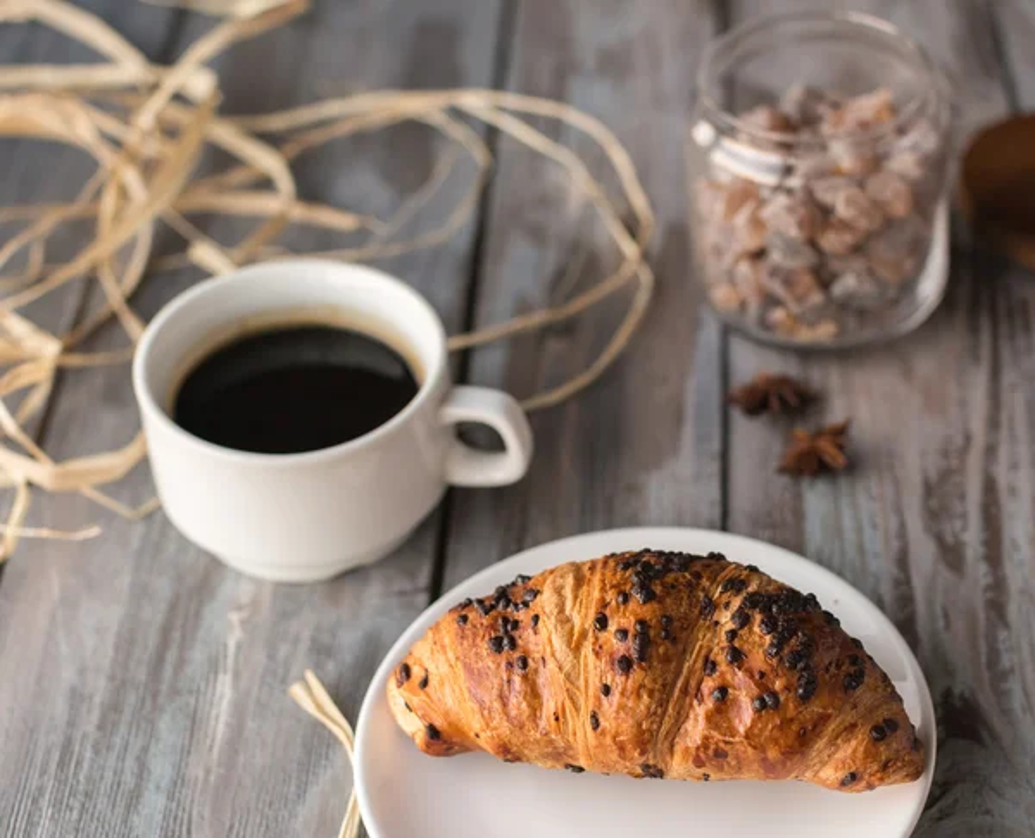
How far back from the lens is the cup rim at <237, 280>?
56.4 centimetres
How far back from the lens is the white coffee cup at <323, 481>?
52.2 centimetres
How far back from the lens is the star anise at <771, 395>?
59.7 centimetres
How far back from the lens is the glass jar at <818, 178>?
58.0 centimetres
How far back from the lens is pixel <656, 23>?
75.2 centimetres
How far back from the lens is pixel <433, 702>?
48.8 centimetres
